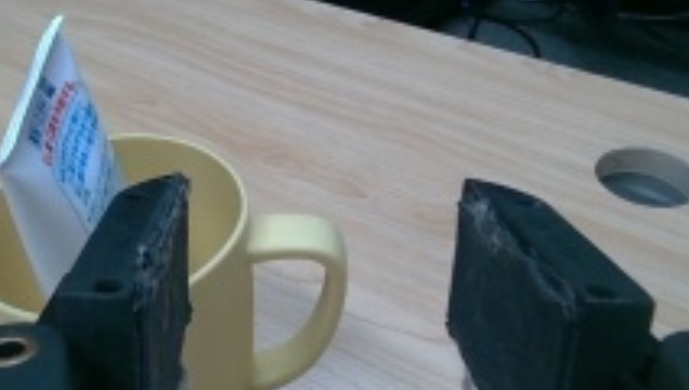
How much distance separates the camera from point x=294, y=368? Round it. ~10 in
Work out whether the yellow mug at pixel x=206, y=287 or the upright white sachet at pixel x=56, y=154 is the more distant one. the yellow mug
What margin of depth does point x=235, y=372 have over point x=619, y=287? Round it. ~6 in
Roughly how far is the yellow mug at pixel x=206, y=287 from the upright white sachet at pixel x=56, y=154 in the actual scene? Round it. ~2 in
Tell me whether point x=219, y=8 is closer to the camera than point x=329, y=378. no
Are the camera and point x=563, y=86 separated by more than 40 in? no
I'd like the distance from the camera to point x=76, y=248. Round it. ~6 in
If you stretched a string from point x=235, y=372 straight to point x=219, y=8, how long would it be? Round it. ~15 in
